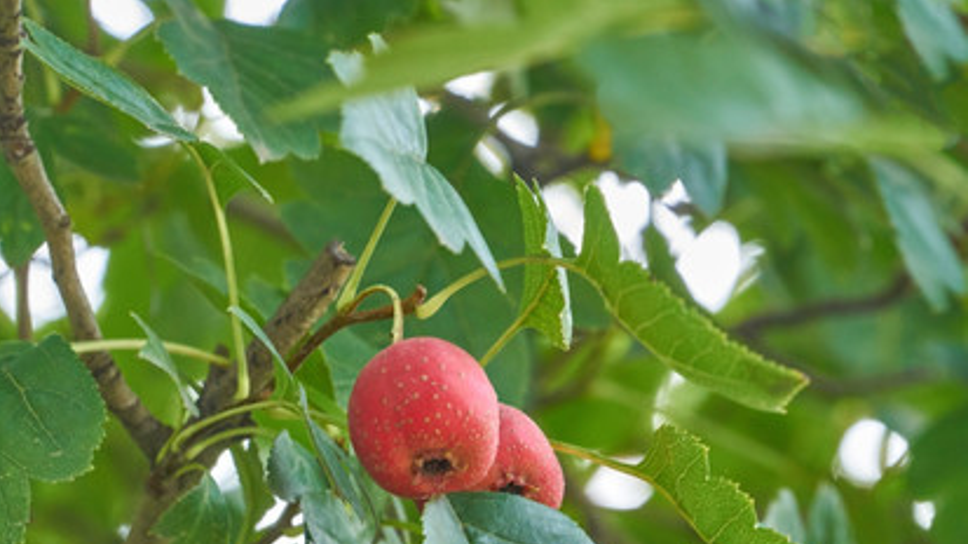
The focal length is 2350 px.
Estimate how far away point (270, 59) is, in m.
0.391
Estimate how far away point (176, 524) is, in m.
0.340
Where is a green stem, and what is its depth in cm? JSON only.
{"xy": [230, 280], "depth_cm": 35.0}
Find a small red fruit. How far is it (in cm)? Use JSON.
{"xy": [425, 418], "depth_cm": 31.6}
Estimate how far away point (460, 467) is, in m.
0.325
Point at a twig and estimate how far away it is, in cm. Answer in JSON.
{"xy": [284, 324], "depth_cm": 34.3}
